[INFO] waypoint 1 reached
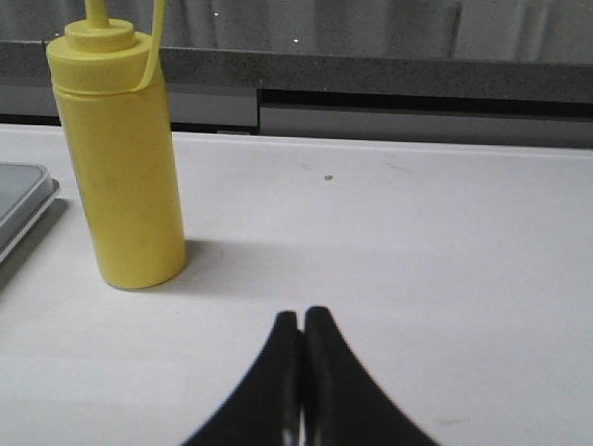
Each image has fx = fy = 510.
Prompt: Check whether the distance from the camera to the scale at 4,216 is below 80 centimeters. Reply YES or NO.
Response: YES

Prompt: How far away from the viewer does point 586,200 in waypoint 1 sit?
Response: 47.4 centimeters

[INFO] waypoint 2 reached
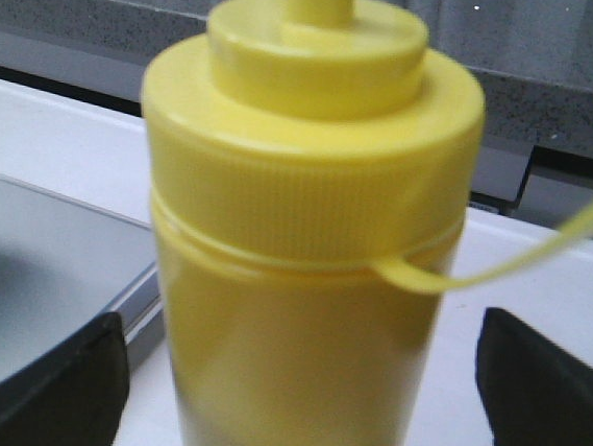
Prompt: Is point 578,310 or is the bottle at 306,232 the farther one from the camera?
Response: point 578,310

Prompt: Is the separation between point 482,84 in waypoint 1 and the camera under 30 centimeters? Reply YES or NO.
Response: NO

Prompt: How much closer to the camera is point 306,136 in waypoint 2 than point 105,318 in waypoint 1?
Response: 26.9 centimeters

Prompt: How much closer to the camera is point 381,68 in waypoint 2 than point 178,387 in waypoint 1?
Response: 22.2 centimeters

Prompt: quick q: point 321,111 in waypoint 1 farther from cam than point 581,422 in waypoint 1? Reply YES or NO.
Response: YES

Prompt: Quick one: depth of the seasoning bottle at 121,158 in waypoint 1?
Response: 30.5 centimeters

